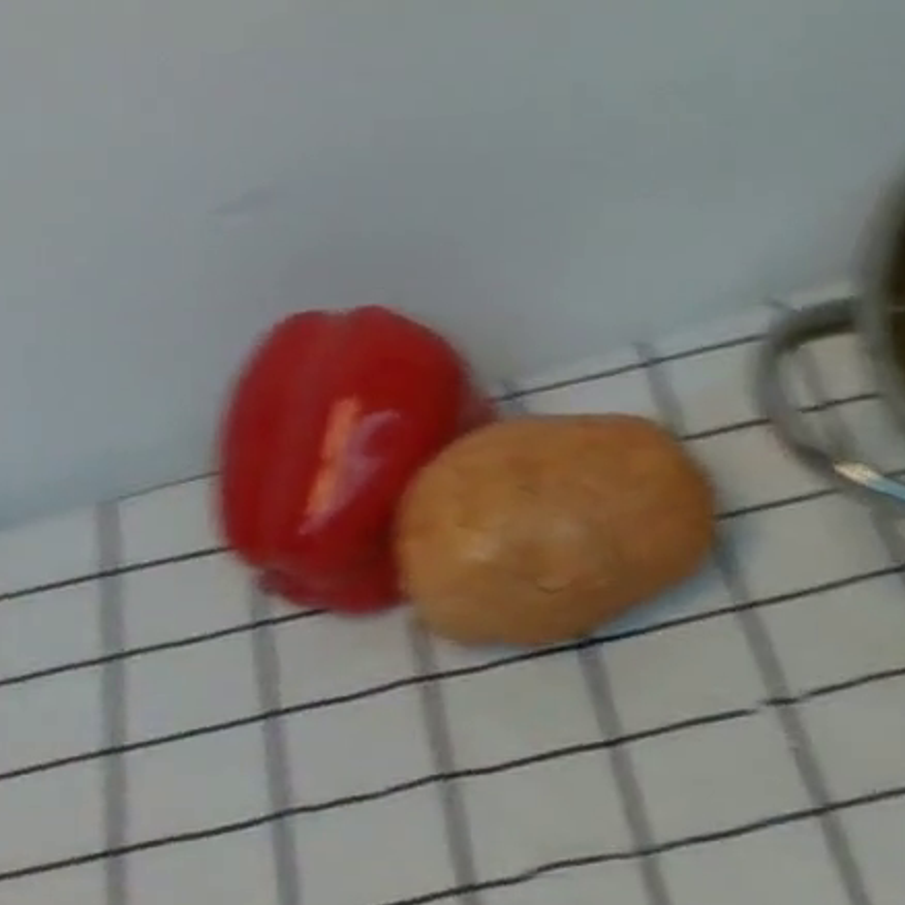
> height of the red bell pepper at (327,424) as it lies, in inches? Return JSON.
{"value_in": 2.8}
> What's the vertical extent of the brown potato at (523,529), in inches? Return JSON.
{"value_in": 2.3}
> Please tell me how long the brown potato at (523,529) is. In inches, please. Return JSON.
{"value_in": 3.4}
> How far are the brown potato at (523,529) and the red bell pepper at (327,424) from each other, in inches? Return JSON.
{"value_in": 2.7}
